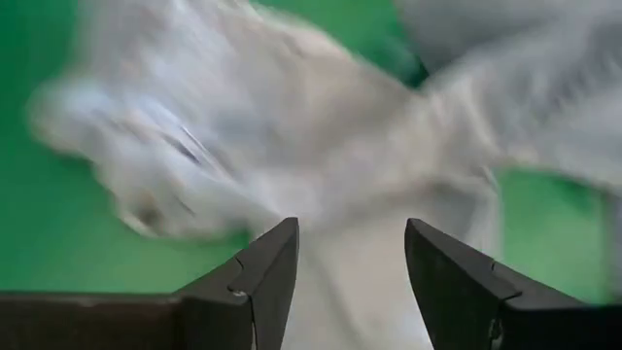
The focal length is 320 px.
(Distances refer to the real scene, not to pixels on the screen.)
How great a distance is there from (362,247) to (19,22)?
1.070 feet

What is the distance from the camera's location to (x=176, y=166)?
0.202 meters

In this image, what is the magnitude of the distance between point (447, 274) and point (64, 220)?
0.783 ft

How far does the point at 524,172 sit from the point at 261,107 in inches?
13.81

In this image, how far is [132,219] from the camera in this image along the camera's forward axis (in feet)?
0.705

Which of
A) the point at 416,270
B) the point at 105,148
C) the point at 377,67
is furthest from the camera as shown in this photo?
the point at 377,67

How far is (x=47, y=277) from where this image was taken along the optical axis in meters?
0.193

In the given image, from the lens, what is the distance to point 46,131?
0.210 m

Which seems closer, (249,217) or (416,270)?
(416,270)

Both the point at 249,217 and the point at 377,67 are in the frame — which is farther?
the point at 377,67

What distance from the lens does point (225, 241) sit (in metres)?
0.240

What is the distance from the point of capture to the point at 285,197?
0.798 ft

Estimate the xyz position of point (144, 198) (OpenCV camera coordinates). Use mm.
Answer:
(-112, 13, 207)

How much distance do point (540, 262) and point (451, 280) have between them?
368 mm

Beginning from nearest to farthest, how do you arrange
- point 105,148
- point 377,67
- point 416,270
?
point 416,270, point 105,148, point 377,67

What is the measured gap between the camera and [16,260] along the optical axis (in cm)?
19.1

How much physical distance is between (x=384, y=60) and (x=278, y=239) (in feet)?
1.148

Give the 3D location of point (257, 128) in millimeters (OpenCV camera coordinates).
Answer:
(-46, -41, 257)

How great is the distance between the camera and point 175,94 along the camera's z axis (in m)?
0.238

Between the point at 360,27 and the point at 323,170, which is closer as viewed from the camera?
the point at 323,170

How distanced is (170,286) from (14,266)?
0.090 m

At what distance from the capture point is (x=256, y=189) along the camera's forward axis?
23.5 centimetres

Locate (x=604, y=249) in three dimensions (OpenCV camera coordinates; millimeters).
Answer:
(372, 91, 398)
